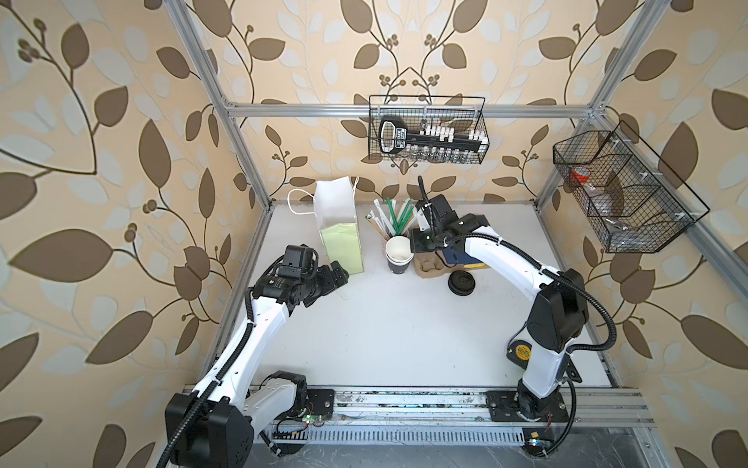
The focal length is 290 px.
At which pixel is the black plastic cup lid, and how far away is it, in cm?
(461, 282), 96.3 cm
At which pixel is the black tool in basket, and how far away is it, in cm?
(394, 138), 86.1 cm
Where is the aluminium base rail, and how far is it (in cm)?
(335, 415), 73.9 cm
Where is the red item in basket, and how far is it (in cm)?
(578, 173), 87.8 cm
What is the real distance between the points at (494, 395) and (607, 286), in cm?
50.0
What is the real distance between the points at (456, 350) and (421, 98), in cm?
78.4
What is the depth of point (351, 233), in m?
0.839
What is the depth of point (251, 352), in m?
0.454
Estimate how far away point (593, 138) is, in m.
0.936
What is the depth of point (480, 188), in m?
1.212
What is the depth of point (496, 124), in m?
0.984
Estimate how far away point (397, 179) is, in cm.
117.4
